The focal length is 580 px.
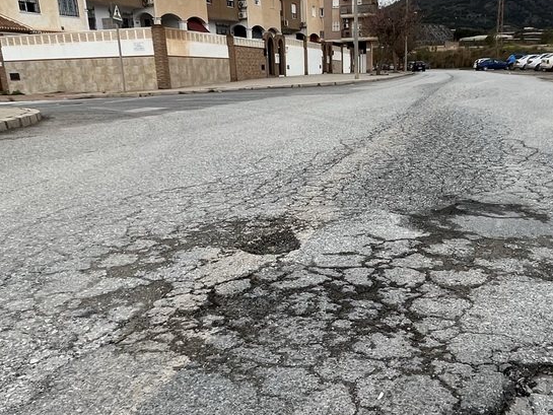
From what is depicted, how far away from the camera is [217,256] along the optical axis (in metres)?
3.59

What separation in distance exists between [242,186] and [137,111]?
10.7 metres

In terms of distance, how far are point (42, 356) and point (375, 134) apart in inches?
266

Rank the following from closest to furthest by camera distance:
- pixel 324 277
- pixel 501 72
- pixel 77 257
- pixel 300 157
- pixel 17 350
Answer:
pixel 17 350
pixel 324 277
pixel 77 257
pixel 300 157
pixel 501 72

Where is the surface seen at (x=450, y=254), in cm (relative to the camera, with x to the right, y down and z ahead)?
(104, 28, 337)

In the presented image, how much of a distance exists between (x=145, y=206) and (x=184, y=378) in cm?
283

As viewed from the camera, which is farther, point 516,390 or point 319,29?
point 319,29

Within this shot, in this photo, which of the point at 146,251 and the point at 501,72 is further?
the point at 501,72

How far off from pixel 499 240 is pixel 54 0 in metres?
34.1

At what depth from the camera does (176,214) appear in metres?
4.58

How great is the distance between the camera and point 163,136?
9333 mm

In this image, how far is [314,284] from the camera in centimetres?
304

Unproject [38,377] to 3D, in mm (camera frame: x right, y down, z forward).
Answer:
(-907, 666, 2302)

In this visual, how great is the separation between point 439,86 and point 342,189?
60.1ft

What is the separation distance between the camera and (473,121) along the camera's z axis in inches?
381

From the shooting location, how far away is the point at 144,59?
2839 cm

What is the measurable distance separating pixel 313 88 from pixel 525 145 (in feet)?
64.6

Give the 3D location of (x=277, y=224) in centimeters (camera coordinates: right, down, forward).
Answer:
(2, 14, 418)

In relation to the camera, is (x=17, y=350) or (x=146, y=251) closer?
(x=17, y=350)

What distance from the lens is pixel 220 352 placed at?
7.84 feet

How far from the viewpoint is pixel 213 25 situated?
4569 cm

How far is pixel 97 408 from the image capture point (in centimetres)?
206

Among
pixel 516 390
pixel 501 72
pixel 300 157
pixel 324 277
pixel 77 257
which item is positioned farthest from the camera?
pixel 501 72
